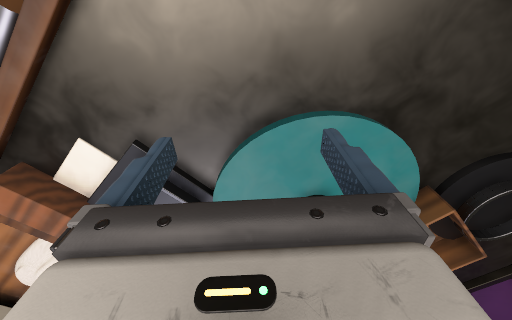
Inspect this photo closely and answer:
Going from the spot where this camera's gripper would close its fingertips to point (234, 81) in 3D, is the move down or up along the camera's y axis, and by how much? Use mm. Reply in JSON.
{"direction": "up", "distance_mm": 87}

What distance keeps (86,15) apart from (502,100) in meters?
0.525

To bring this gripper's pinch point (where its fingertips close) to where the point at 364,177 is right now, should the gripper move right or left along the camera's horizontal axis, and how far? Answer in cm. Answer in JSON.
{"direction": "right", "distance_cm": 6.0}

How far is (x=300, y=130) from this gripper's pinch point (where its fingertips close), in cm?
13.8

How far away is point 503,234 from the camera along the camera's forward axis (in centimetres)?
38.1

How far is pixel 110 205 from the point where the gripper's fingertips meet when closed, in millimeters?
95

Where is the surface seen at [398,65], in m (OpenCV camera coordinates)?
(0.175, -0.116, 0.265)

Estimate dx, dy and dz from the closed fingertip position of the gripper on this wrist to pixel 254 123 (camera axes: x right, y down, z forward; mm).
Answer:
(4, -39, 138)

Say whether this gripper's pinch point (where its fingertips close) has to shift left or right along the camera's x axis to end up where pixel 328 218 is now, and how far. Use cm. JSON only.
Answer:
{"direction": "right", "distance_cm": 2.9}

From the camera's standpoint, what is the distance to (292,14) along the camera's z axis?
0.234 metres

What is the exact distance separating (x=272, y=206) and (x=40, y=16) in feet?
1.006

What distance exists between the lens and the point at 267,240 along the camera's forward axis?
0.063 meters

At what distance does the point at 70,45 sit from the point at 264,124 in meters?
0.244

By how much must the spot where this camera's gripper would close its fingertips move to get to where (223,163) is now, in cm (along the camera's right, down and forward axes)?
(-4.5, 1.7, 17.2)

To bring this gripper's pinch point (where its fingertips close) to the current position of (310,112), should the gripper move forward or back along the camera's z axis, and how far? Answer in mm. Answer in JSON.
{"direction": "forward", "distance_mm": 125}

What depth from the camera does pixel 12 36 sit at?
223mm

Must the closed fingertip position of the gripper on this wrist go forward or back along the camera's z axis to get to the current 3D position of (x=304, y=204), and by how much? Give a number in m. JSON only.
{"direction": "back", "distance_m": 0.089}

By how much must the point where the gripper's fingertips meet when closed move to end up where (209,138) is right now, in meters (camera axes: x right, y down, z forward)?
(-0.061, -0.019, 0.149)

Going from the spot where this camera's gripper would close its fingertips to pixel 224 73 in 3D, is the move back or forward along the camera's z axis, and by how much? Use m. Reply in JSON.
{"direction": "forward", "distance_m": 0.101}

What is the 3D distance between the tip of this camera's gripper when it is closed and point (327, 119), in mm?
155
